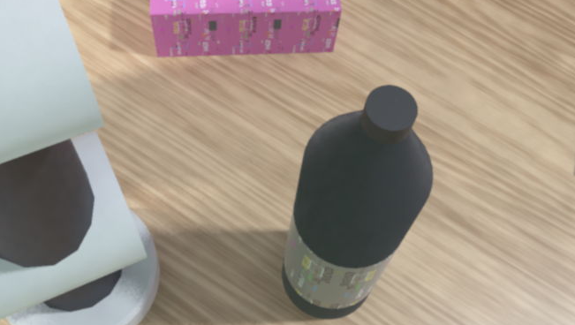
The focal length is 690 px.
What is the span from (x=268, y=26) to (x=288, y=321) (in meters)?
0.303

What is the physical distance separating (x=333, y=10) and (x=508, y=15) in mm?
245

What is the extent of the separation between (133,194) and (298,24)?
0.244 meters

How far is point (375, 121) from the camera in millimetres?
380

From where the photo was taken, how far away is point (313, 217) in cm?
46.0

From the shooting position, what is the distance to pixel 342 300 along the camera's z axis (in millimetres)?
585

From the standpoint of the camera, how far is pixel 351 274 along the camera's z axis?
0.517 meters

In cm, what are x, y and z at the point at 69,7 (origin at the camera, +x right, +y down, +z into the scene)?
(-24.4, -17.3, 78.2)

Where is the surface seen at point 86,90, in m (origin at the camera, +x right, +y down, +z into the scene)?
(-0.075, -0.027, 0.259)

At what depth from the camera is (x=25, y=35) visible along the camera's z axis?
0.782 ft

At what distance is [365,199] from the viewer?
421 mm

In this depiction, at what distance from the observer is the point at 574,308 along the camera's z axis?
0.663 meters

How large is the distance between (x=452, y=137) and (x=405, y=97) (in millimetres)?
369

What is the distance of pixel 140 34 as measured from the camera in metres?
0.772

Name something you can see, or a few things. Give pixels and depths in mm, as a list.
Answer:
- bottle (354, 203): 425 mm
- box (244, 7): 705 mm
